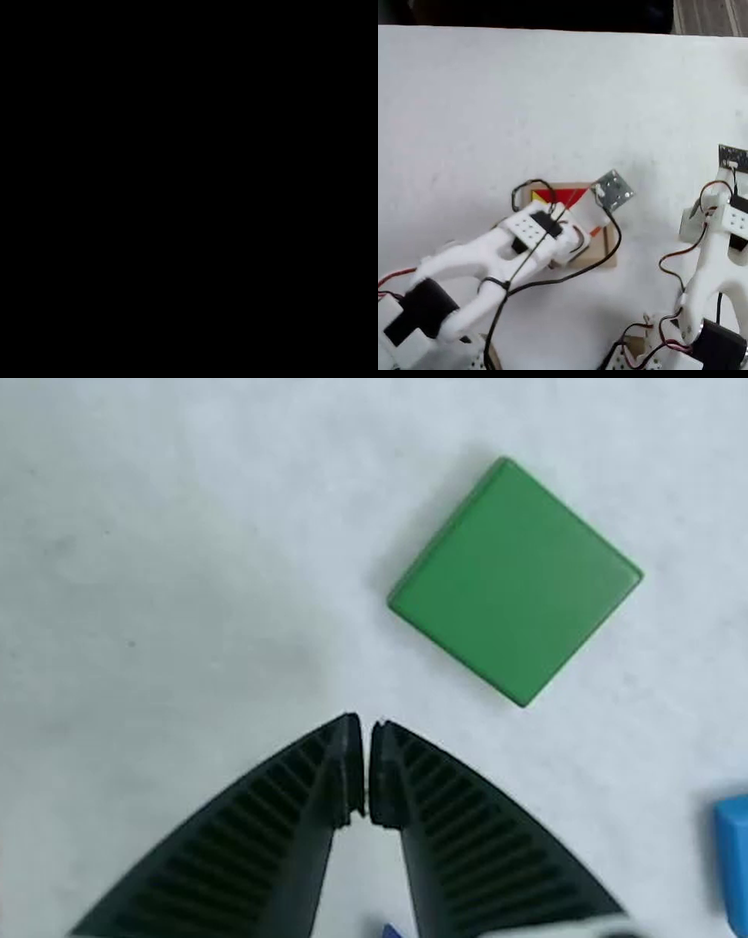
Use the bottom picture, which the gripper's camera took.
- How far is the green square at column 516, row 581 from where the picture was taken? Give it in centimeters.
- That's 13.6 centimeters.
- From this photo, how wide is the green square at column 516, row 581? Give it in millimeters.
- Close to 37 millimeters.
